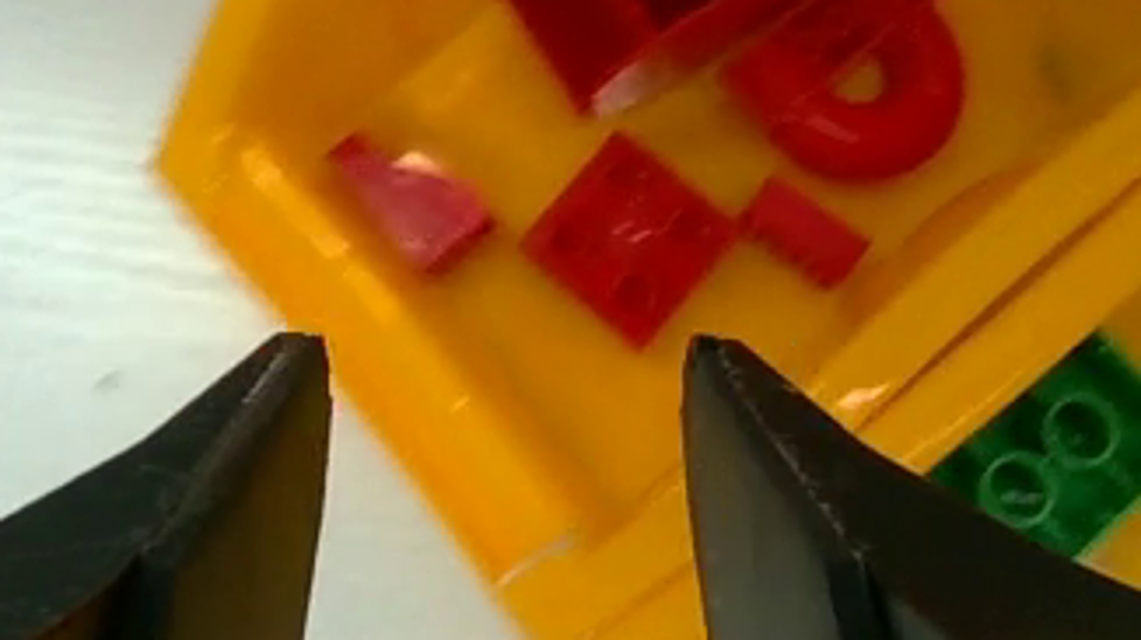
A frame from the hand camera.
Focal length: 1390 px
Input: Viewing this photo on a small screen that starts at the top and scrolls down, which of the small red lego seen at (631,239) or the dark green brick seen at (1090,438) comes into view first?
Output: The small red lego
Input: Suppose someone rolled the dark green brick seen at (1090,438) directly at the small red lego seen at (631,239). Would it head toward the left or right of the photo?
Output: Left
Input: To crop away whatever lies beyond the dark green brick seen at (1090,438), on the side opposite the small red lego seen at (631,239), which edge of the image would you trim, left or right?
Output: Right
